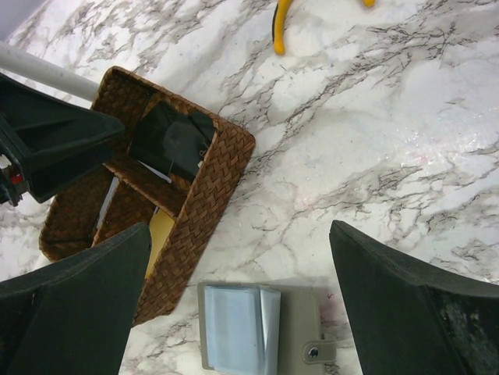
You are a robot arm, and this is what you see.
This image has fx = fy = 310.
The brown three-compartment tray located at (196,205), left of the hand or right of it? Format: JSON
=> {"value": "left"}
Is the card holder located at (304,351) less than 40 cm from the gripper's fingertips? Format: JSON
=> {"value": true}
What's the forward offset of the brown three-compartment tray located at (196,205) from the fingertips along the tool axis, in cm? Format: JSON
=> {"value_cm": 11}
